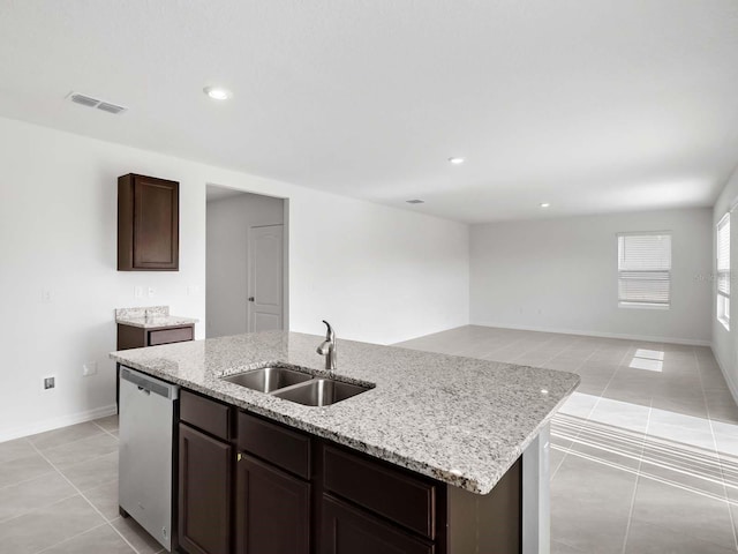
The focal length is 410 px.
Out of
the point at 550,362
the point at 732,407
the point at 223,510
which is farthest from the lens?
the point at 550,362

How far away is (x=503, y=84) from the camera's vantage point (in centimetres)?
271

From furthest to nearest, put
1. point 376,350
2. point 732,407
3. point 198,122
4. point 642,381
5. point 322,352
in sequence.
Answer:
point 642,381 > point 732,407 > point 198,122 > point 376,350 > point 322,352

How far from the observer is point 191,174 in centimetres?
456

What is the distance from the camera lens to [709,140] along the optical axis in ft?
12.4

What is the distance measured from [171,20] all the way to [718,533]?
3883 mm

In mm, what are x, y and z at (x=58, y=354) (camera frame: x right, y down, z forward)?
(-2771, 694, 3660)

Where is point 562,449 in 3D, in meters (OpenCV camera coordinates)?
(1.52, 1.35, 3.23)

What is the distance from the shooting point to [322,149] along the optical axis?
4.11 metres

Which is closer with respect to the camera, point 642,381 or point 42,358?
point 42,358

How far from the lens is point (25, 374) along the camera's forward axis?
349 centimetres

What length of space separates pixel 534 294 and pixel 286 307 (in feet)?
20.9

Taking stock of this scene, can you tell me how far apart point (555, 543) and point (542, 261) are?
812cm

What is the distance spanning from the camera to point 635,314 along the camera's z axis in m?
8.41

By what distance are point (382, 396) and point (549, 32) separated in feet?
6.62

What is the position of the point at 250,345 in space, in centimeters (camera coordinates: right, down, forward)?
(-74, 43, 258)

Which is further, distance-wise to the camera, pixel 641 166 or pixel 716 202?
pixel 716 202

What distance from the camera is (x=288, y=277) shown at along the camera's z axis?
18.6 feet

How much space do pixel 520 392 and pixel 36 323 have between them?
395 cm

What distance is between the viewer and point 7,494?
99.5 inches

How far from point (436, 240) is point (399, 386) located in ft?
25.0

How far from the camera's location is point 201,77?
8.60 ft
